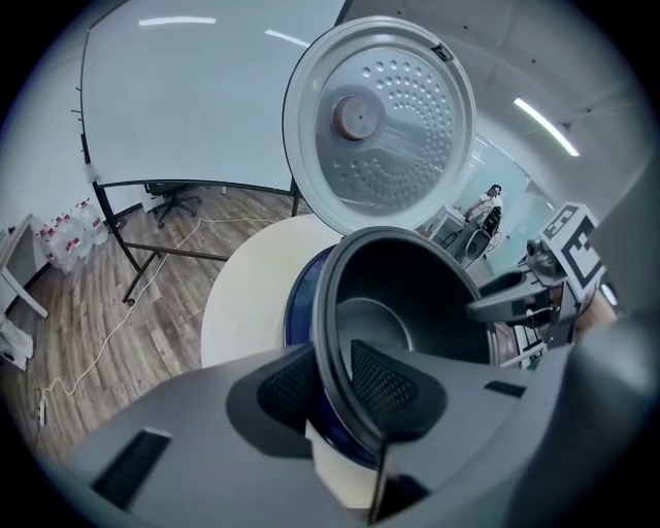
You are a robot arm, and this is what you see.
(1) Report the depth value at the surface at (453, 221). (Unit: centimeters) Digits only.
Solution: 279.8
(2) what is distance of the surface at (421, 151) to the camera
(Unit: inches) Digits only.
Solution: 6.0
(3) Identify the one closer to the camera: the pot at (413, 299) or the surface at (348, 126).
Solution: surface at (348, 126)
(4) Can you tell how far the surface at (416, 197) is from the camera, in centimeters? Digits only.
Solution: 20.6
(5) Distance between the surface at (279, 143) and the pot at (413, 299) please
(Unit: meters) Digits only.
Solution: 0.563
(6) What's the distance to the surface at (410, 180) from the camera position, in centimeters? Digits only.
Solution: 18.2
